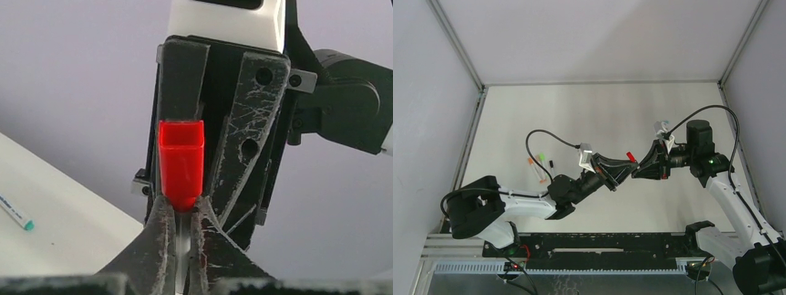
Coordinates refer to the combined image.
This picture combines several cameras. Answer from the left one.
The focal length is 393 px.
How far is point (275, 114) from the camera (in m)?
0.179
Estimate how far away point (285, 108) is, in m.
0.202
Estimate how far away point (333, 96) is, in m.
0.249
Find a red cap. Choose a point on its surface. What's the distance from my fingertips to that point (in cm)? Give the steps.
Where the fingertips would meet: pixel (185, 207), depth ~ 14.9 cm
Red cap: pixel (180, 164), depth ~ 11.5 cm
Forward = object depth - fingertip depth = 11.5 - 14.9 = -3.4 cm
Right of the fingertips ~ -0.1 cm
Down from the fingertips ~ -1.7 cm
Distance = sqrt(forward**2 + right**2 + down**2) = sqrt((-3.4)**2 + (-0.1)**2 + (-1.7)**2) = 3.8 cm
